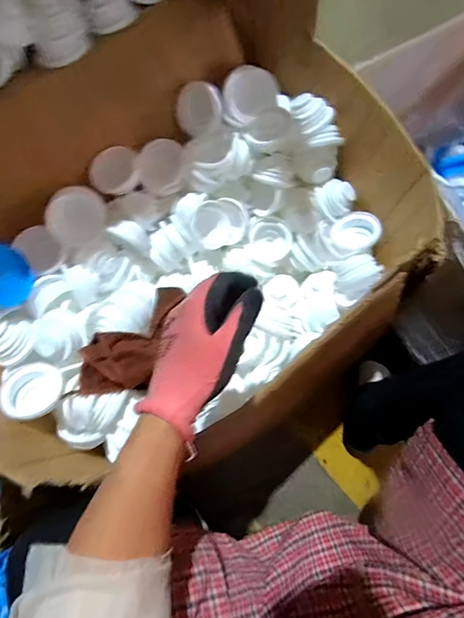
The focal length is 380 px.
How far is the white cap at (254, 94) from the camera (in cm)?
57.5
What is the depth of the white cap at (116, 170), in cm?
56.4
